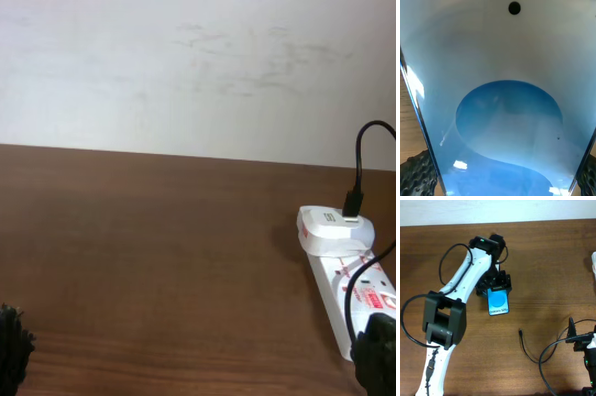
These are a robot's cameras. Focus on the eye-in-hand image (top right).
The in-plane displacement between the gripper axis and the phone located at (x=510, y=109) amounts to 0.1cm right and 3.7cm up.
